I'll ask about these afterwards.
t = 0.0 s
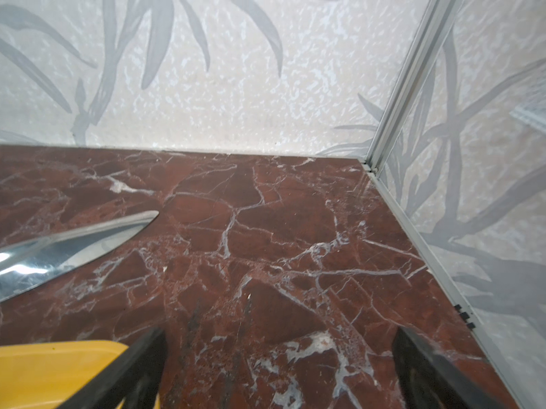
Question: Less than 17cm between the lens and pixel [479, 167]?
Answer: no

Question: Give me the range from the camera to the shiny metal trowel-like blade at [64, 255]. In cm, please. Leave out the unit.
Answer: 25.1

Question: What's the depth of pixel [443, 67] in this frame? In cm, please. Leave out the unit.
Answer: 37.7

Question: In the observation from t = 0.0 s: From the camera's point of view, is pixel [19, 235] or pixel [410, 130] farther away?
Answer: pixel [410, 130]

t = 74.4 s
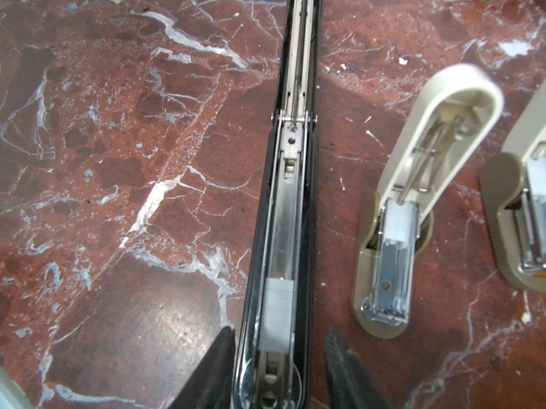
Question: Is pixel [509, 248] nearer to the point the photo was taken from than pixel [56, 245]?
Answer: yes

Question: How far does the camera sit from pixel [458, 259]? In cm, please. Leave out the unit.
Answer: 12.3

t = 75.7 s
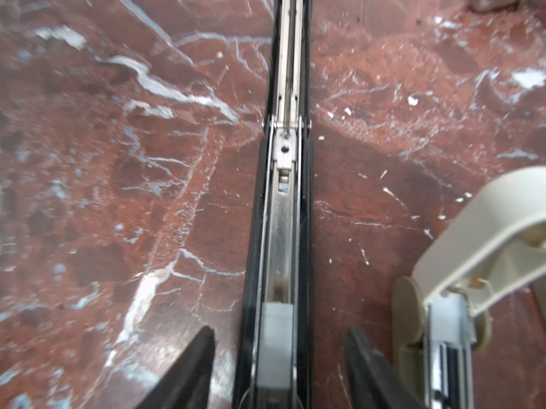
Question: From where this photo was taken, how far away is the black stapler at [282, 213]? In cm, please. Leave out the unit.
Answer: 10.3

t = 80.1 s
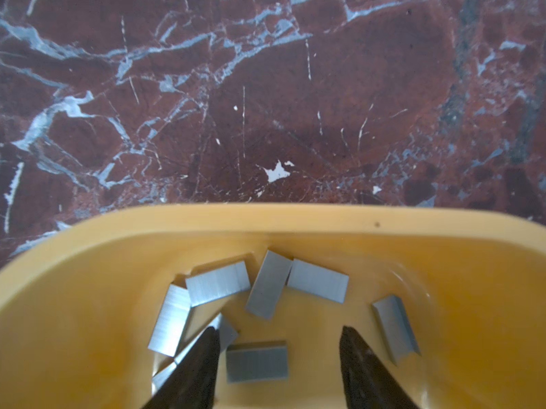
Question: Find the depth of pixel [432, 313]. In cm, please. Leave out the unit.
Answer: 10.9

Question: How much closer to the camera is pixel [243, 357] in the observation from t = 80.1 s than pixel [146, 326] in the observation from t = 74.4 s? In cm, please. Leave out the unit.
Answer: 2.4

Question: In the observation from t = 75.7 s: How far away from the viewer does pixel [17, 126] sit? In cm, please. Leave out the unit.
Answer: 16.6

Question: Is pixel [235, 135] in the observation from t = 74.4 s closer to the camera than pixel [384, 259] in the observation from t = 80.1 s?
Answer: no

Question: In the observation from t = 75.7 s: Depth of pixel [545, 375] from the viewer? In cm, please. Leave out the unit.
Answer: 10.1

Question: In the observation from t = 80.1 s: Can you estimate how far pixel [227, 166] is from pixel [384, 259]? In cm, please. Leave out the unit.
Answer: 8.8

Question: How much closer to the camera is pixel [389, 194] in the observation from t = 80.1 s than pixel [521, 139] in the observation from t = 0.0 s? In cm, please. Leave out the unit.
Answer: 15.7

